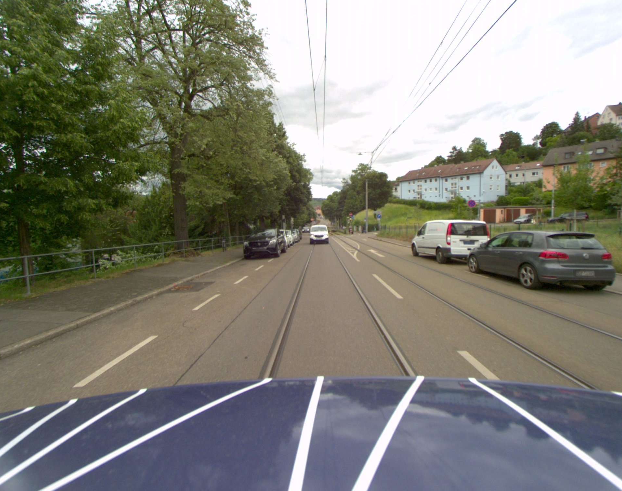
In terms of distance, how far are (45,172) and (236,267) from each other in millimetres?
7785

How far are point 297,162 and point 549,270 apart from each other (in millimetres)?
37517

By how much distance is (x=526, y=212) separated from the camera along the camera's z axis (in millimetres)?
50327

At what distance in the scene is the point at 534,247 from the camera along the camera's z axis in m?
6.96

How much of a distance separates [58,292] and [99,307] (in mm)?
2266

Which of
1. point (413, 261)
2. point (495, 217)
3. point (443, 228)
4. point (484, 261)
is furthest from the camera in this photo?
point (495, 217)

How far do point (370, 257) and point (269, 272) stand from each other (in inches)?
257

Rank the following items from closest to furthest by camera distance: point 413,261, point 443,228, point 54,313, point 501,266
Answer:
point 54,313
point 501,266
point 443,228
point 413,261

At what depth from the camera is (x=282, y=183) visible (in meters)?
25.0

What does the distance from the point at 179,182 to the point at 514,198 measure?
212ft

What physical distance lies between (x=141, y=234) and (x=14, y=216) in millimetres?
31813

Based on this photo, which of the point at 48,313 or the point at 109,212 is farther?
the point at 109,212

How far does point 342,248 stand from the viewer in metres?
22.7

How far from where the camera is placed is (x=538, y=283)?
267 inches

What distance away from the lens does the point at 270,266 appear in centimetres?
1352

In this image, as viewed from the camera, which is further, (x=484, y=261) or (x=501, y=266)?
(x=484, y=261)

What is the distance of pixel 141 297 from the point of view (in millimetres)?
8013

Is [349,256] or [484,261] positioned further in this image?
[349,256]

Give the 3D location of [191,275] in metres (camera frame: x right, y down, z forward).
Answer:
(-4.44, 1.10, 11.35)

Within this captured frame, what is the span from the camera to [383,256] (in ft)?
54.0

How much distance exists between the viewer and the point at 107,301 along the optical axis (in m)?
7.42

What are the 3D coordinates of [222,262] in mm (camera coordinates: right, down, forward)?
(-4504, 836, 15545)

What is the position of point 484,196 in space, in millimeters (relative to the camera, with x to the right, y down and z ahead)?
(44661, -12653, 73404)
